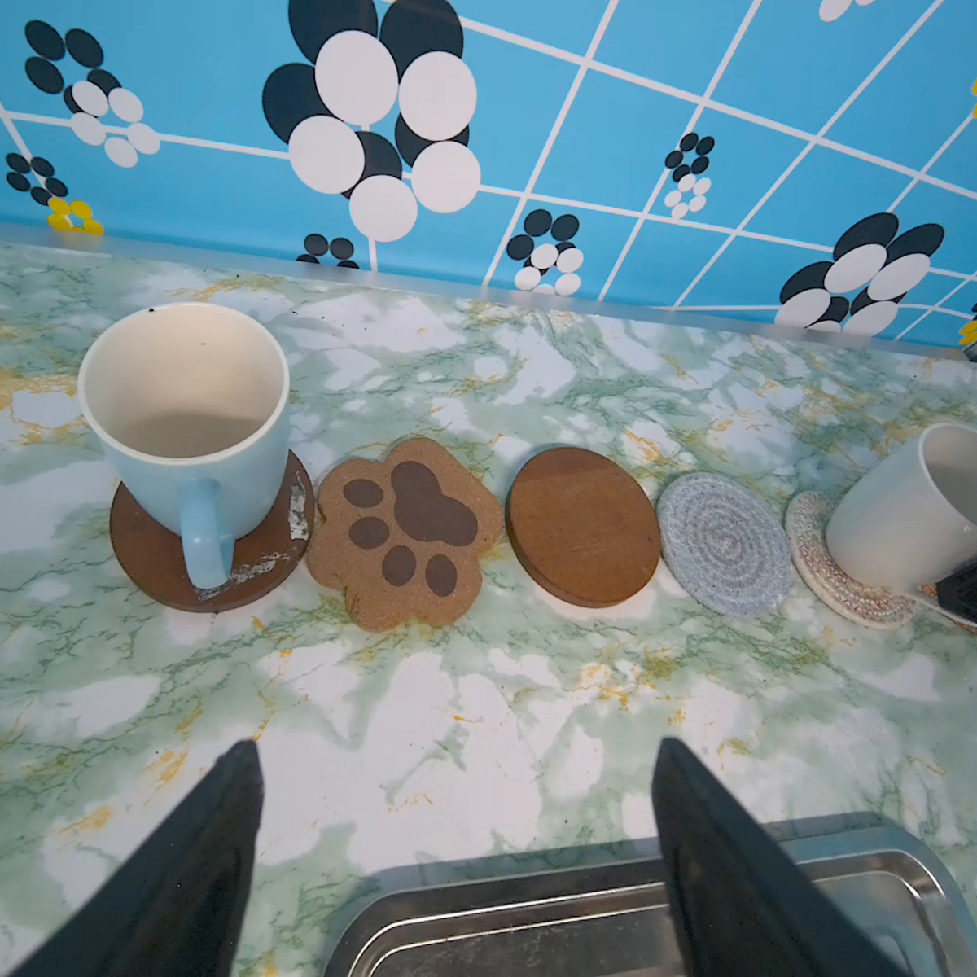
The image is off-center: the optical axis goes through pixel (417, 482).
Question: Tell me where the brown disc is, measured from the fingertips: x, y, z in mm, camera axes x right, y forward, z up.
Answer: -164, 211, -6

